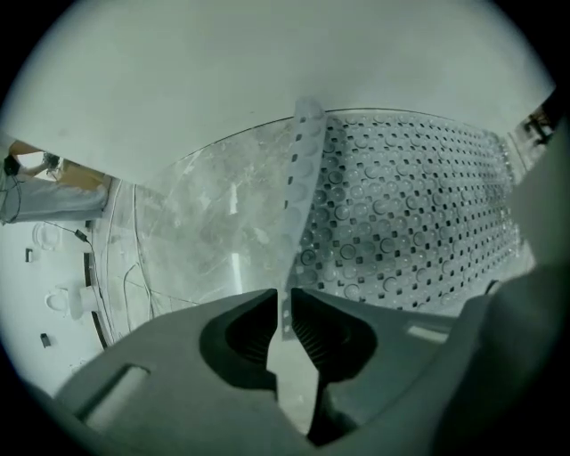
Find the distance between the spot at <257, 125> and the camera. I need it in cm. Roughly is fine. Don't use digits. Twenty-one centimetres.
how far away is the spot at <209, 155> from the camera in this shot
I need it in cm. Roughly is fine. Don't use digits. Twenty-four centimetres.
How much distance separates the camera from the spot at <235, 166> in cm? Roughly is fine. Don't use digits. Twenty-two centimetres.
